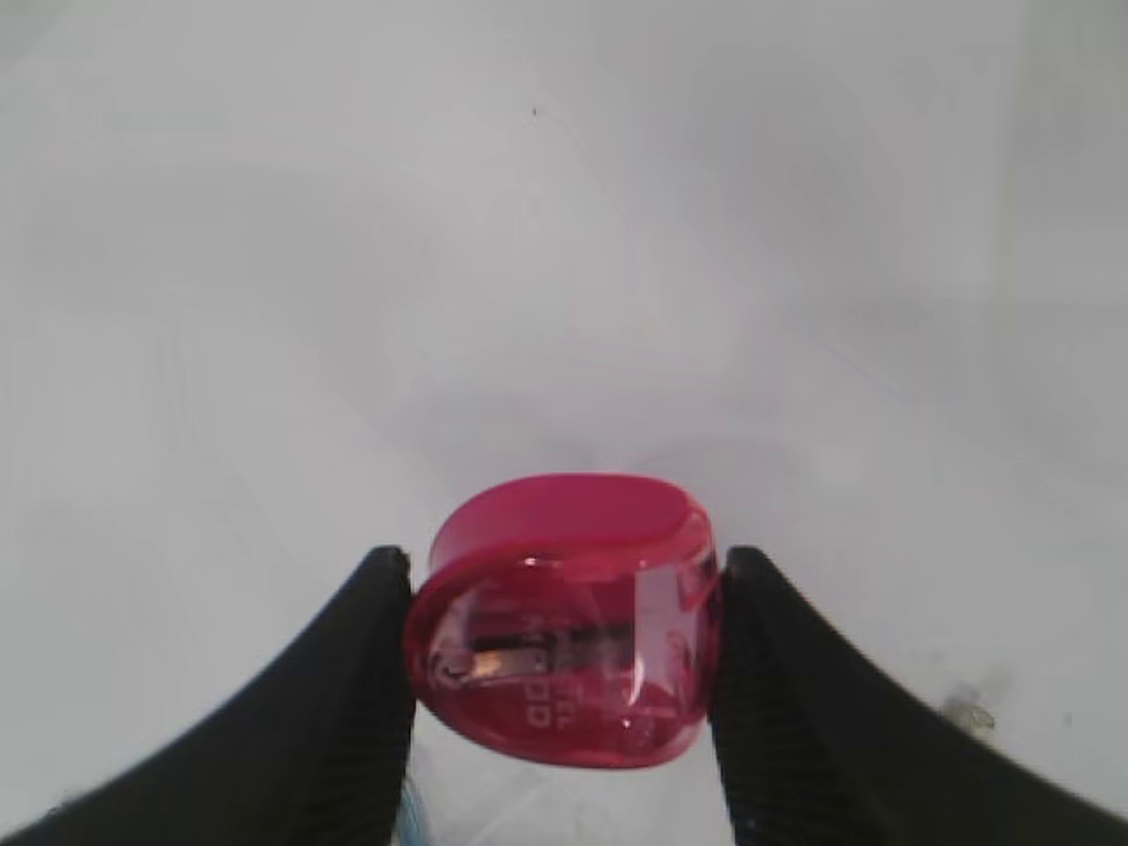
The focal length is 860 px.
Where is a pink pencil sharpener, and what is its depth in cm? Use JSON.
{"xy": [568, 644], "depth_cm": 10.5}
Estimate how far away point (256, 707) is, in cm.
7.9
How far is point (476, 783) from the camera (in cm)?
21.0
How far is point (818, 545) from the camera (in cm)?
18.1
